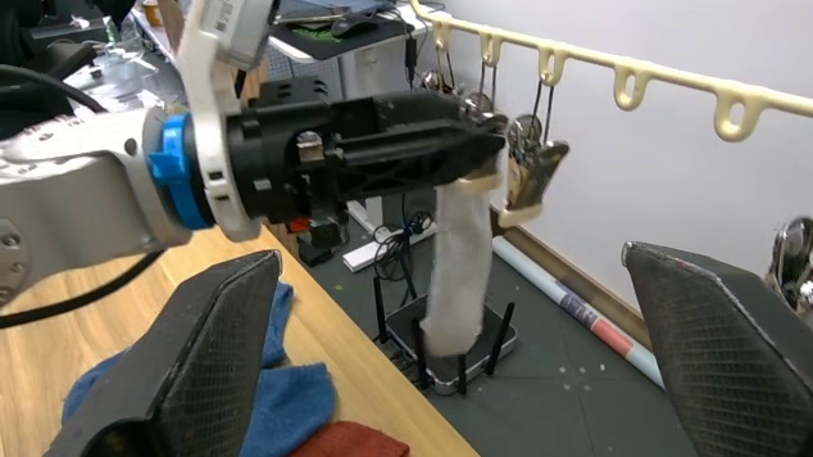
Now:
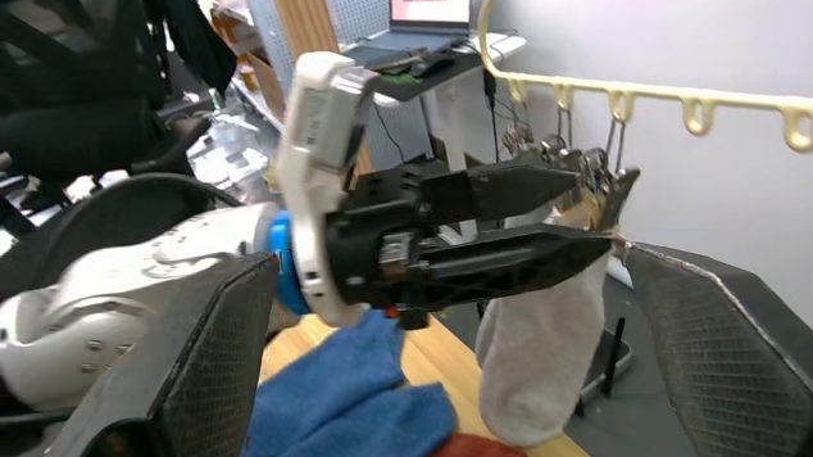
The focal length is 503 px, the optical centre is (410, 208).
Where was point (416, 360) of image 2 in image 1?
[300, 337]
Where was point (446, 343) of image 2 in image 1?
[335, 320]
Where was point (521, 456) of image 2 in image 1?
[403, 447]
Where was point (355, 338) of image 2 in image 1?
hidden
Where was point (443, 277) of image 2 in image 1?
moved
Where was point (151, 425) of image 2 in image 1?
on the gripper
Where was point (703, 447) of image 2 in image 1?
on the gripper
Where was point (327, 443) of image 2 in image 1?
hidden
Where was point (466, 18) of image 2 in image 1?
out of view
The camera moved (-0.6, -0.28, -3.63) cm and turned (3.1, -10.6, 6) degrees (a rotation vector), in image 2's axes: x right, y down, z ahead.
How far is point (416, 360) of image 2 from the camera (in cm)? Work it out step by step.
In image 1: (300, 337)
Lens distortion: small
Corrected for the turn = (300, 337) rotated by (-3.1, 10.6, -6) degrees = (409, 369)
Shift in y = 369 - 360 = 9 px, too small to triangulate
Depth ~ 43.3 cm
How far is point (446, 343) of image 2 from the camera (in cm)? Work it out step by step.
In image 1: (335, 320)
Lens distortion: small
Corrected for the turn = (335, 320) rotated by (-3.1, 10.6, -6) degrees = (442, 350)
Shift in y = 350 - 343 = 7 px, too small to triangulate
Depth ~ 44.3 cm
